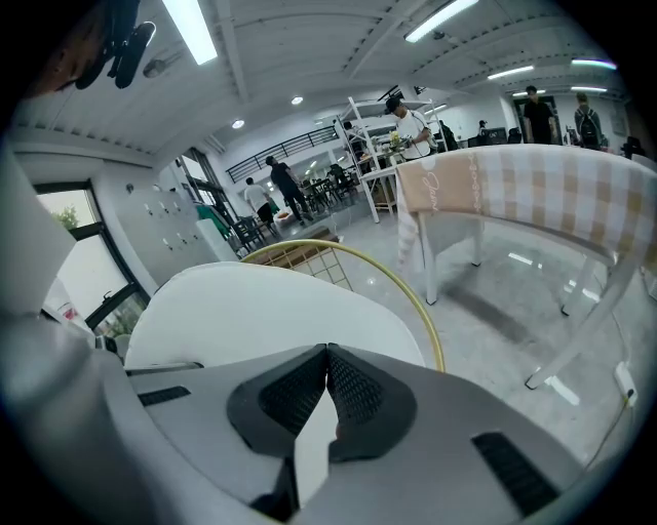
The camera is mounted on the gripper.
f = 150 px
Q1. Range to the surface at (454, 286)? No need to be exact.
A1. Roughly 84 centimeters from the viewpoint.

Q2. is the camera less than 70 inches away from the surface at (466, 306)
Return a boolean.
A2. True

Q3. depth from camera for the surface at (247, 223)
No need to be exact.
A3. Its depth is about 320 centimeters.

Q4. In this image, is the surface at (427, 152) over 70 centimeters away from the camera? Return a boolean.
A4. True

